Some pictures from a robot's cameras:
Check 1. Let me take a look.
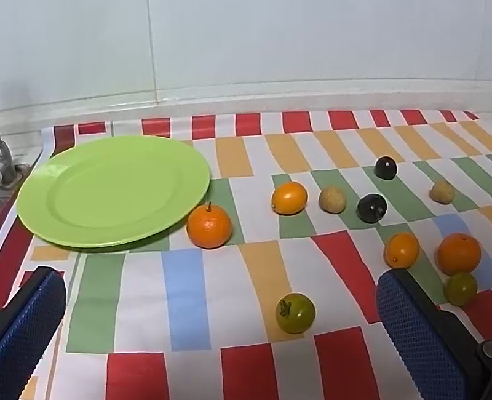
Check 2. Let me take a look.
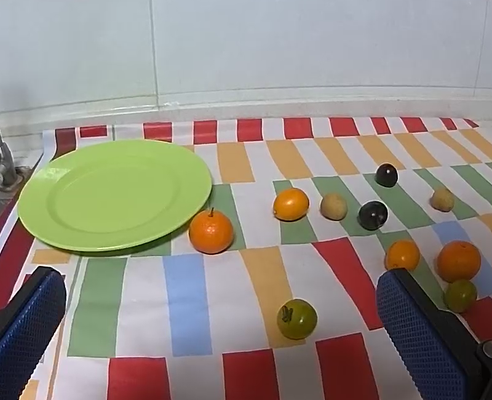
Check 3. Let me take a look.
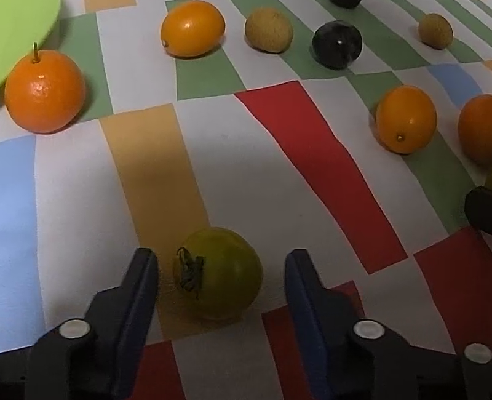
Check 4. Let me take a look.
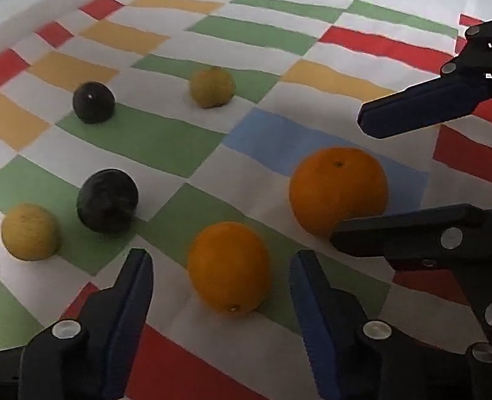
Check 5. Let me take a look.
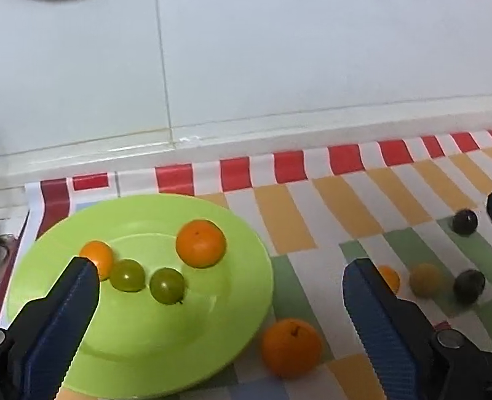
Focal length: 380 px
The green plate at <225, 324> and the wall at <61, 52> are 299mm apart.
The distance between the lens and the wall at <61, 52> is 328mm.
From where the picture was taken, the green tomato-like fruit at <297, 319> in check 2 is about 256mm away.
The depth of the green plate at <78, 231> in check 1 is 335mm.
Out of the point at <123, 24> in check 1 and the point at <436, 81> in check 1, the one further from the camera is the point at <436, 81> in check 1.
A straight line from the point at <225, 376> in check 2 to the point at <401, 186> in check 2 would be 316mm long.
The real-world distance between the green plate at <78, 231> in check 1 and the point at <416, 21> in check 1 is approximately 577mm.
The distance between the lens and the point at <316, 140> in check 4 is 204mm.
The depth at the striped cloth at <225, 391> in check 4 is 123mm.
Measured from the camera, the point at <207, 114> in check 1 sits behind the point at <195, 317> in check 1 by 262mm.
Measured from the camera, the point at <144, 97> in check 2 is 521mm away.
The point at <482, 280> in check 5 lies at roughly 268mm from the camera.
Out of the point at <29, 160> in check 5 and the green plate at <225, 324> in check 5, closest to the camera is the green plate at <225, 324> in check 5.
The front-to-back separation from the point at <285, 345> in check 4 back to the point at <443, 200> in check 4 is 38mm.
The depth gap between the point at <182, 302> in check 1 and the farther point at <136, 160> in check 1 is 167mm.
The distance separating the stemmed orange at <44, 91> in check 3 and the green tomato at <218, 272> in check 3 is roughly 109mm.
